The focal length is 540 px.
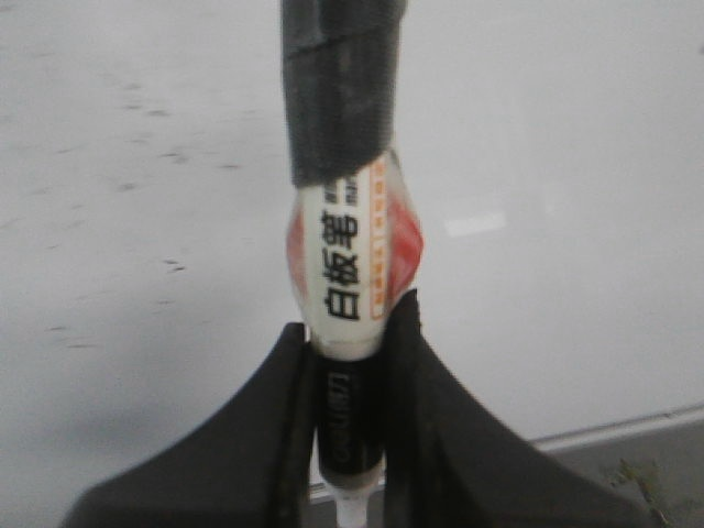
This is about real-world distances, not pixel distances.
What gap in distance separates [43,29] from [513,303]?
223 millimetres

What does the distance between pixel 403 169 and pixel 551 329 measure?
12.6 cm

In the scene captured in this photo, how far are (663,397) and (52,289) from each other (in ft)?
1.08

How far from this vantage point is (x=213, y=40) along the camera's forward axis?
18.1 centimetres

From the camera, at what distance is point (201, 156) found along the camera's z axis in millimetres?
202

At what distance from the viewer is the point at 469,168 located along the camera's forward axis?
0.22 meters

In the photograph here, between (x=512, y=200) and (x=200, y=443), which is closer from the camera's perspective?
(x=200, y=443)

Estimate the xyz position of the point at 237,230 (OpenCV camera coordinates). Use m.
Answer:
(-0.048, -0.004, 0.221)

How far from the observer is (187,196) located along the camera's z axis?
0.687 ft

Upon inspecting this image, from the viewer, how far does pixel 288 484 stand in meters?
0.07

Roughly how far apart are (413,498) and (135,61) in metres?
0.16

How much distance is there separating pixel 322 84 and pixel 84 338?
0.21 m

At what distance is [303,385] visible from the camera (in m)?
0.10

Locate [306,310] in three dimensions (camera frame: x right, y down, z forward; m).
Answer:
(-0.009, 0.013, 0.101)

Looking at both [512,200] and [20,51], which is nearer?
[20,51]

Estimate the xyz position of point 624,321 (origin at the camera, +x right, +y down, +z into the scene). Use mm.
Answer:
(141, 43, 283)

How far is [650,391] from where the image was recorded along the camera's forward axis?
317 millimetres

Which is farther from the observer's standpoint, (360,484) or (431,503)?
(360,484)

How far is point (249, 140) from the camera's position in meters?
0.20

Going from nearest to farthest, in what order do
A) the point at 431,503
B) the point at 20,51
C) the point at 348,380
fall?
the point at 431,503
the point at 348,380
the point at 20,51

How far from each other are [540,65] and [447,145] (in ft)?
0.15

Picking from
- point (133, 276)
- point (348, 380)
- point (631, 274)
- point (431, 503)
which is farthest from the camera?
point (631, 274)

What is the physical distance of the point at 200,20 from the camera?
17.7 cm
